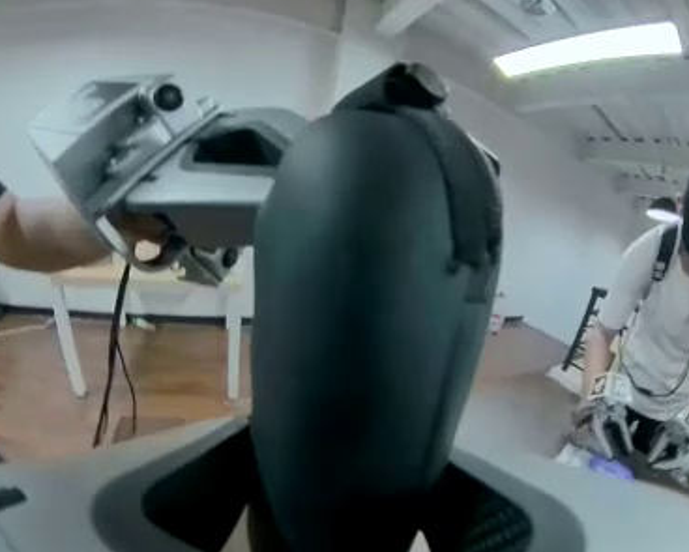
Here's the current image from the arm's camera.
From this vantage point, how far off is the surface at <122, 206>? Roughly is fine.
The depth is 0.1 meters.

Distance, the surface at <233, 90> to the surface at <493, 109>? Roughly is fine.
Around 2.7 meters.

Distance from camera to the surface at <555, 319> minus distance to the surface at <233, 90>: what is it? Roughly is fine.
The surface at <555, 319> sits 2.3 meters further back.

distance from camera to the surface at <536, 253>? Roughly is fine.
It's about 3.6 meters away.

What depth does the camera see the surface at <573, 289> at? Roughly is fine.
4.2 meters or so.

